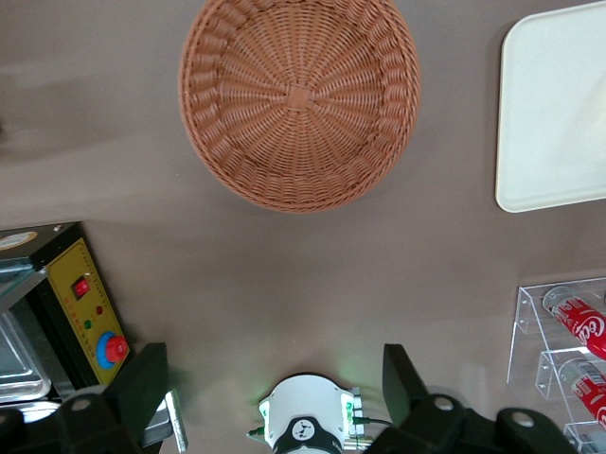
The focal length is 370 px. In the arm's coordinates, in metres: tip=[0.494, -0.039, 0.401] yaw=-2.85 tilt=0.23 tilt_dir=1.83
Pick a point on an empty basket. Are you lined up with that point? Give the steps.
Empty basket: at (300, 95)
Spot straight below the gripper: (296, 162)
Gap right in the picture ≈ 0.006 m
Gap up in the picture ≈ 0.091 m
Picture right, in the arm's axes = (cos(yaw), sin(yaw)) = (cos(-2.85), sin(-2.85)) = (-0.958, -0.287)
Picture up, in the arm's axes = (-sin(yaw), cos(yaw)) = (0.287, -0.958)
Move = gap right × picture right + gap up × picture up = 0.006 × (-0.958, -0.287) + 0.091 × (0.287, -0.958) = (0.020, -0.089) m
Goal = tip + move = (0.494, -0.039) + (0.020, -0.089) = (0.514, -0.128) m
Length of the move = √(0.020² + (-0.089)²) = 0.091 m
Lined up (within 0.02 m)? 0.091 ≥ 0.02, so no
